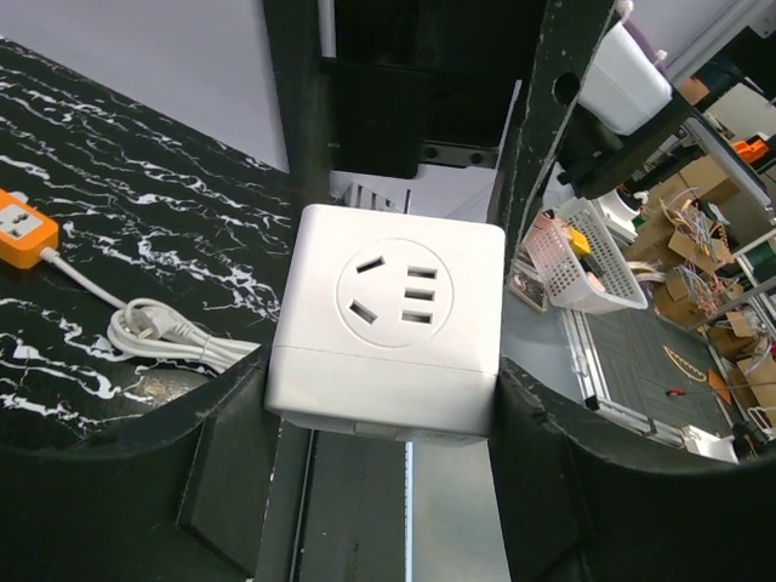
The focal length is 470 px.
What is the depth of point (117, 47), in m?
0.678
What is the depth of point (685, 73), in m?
0.675
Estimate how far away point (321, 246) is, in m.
0.128
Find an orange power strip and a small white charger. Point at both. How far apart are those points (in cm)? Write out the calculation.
Orange power strip: pixel (28, 230), depth ≈ 46.6 cm
Small white charger: pixel (389, 332), depth ≈ 12.0 cm
Difference in the image plane ≈ 36.7 cm
Depth difference = 46.6 - 12.0 = 34.6 cm
Distance = √(difference in the image plane² + depth difference²) = √(36.7² + 34.6²) = 50.4 cm
